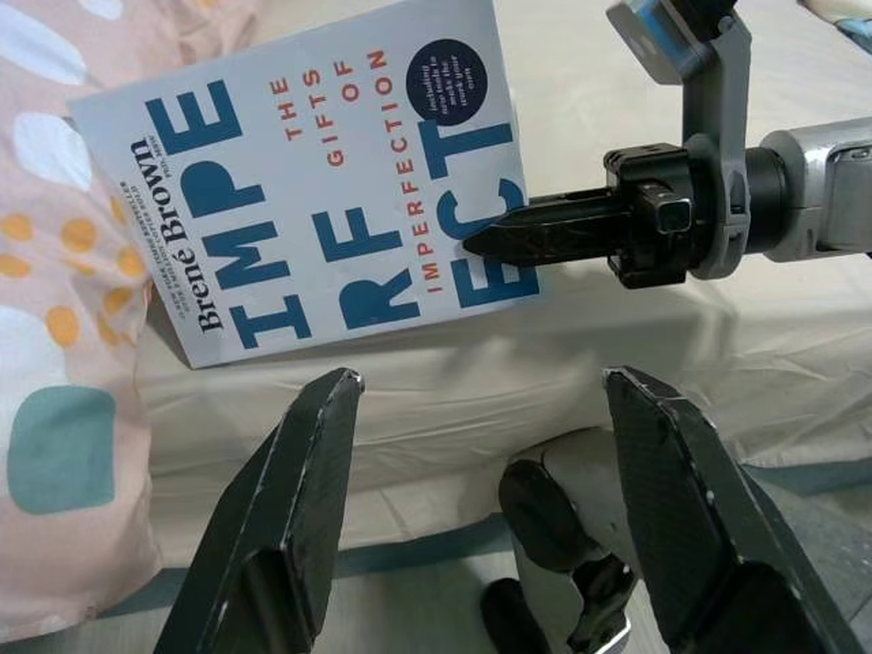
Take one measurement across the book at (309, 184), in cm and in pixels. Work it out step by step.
True size ~ 18.8 cm
Edges: (131, 221), (517, 141)
Size in the image = sqrt((517 - 131)**2 + (221 - 141)**2) = 394 px
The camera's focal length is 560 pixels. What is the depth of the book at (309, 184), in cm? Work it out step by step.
Depth = focal length * true size / size in the image = 560 * 18.8 / 394 = 26.7 cm
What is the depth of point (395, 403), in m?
0.311
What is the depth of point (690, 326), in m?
0.326
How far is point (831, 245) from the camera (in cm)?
24.4
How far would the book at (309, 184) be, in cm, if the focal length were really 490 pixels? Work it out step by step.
Depth = focal length * true size / size in the image = 490 * 18.8 / 394 = 23.4 cm
